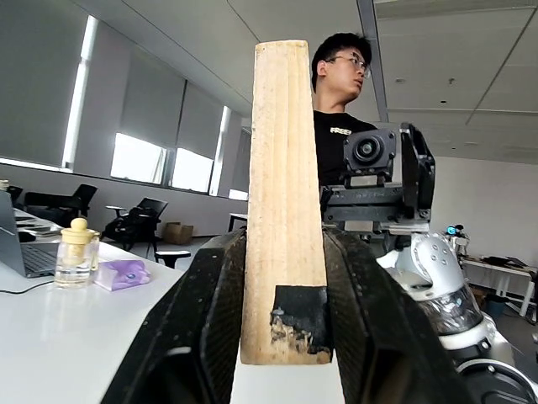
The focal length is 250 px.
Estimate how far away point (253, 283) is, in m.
0.082
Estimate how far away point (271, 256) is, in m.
0.085
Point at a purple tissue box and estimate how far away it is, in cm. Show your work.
Position in the image: (122, 273)
Edge pixels: (119, 260), (123, 288)
Size in pixels = √((123 − 119)² + (288 − 260)²) = 28 px
Real size ≈ 8.2 cm
Depth = focal length × real size ÷ size in pixels = 250 × 8.2 ÷ 28 = 73.2 cm
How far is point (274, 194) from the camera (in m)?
0.096
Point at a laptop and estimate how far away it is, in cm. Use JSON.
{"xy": [42, 261], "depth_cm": 78.6}
